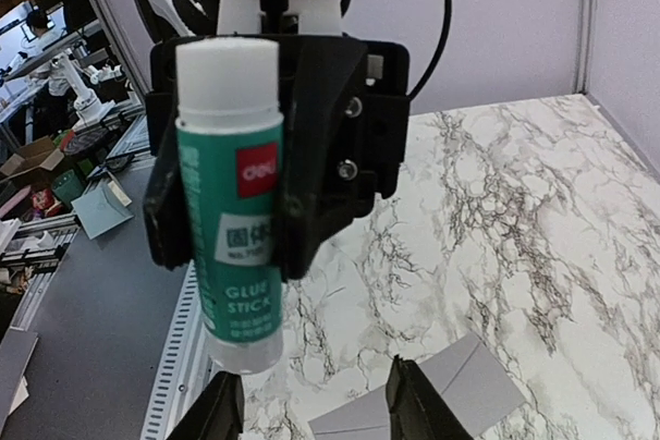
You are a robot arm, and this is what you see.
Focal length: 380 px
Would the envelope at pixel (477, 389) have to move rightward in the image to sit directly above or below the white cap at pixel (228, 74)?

No

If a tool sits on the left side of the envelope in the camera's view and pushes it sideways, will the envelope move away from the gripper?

Yes

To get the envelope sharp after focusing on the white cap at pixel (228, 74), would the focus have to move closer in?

No

